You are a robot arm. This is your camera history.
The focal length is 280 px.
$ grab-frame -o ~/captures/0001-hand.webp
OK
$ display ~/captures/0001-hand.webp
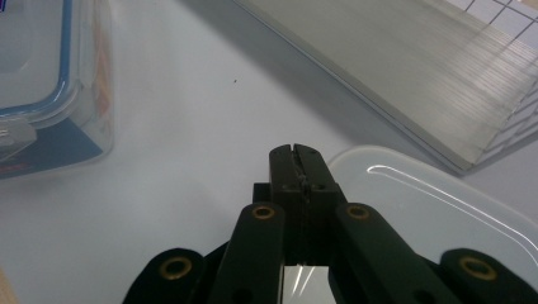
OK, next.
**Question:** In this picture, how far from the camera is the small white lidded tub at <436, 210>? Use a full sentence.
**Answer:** From where the picture was taken, the small white lidded tub at <436, 210> is about 19.0 cm away.

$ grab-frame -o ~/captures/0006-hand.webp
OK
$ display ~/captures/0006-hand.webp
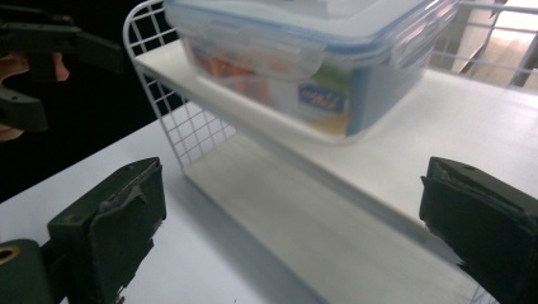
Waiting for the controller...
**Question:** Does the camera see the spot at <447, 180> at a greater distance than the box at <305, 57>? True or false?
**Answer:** False

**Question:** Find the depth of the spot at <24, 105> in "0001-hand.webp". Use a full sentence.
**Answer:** The z-distance from the camera to the spot at <24, 105> in "0001-hand.webp" is 12.9 cm.

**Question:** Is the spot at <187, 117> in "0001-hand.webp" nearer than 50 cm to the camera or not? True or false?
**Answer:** True

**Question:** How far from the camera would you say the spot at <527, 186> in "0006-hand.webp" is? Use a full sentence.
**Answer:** The spot at <527, 186> in "0006-hand.webp" lies at roughly 14.6 cm from the camera.

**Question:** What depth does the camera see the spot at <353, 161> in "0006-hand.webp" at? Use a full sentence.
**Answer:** Relative to the camera, the spot at <353, 161> in "0006-hand.webp" sits at a depth of 16.3 cm.

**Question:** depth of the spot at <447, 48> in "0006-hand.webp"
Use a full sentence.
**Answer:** As far as I can tell, the spot at <447, 48> in "0006-hand.webp" is 138.1 cm from the camera.

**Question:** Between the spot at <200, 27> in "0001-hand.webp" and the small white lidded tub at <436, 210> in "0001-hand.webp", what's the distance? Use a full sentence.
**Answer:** The small white lidded tub at <436, 210> in "0001-hand.webp" lies at a distance from the spot at <200, 27> in "0001-hand.webp" of about 25.0 cm.

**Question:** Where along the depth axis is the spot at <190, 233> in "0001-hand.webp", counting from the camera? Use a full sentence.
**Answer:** The spot at <190, 233> in "0001-hand.webp" has a depth from the camera of 17.5 cm.

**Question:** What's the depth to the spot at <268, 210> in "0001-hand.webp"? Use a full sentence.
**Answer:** As far as I can tell, the spot at <268, 210> in "0001-hand.webp" is 7.4 cm from the camera.

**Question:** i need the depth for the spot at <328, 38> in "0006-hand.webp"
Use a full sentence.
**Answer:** Looking through the camera, the spot at <328, 38> in "0006-hand.webp" is about 13.5 cm away.

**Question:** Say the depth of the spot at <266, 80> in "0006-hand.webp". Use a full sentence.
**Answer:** The spot at <266, 80> in "0006-hand.webp" has a depth from the camera of 18.3 cm.

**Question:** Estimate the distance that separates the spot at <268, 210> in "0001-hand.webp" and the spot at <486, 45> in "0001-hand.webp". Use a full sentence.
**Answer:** Going straight from the spot at <268, 210> in "0001-hand.webp" to the spot at <486, 45> in "0001-hand.webp" covers 28.4 cm.

